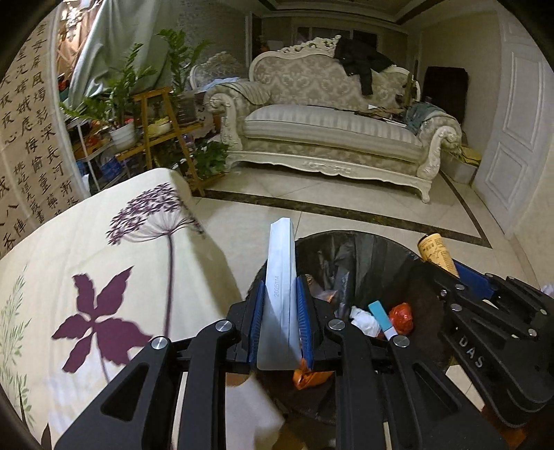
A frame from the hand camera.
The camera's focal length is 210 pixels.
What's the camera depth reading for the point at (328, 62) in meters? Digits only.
1.405
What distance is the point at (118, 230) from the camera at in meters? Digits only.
0.207
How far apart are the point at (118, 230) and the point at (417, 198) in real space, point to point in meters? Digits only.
1.748
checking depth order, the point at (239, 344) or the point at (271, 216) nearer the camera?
point at (239, 344)
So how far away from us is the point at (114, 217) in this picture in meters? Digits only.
0.227
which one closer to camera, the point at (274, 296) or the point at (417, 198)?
point at (274, 296)
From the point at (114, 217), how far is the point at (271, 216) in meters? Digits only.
0.997
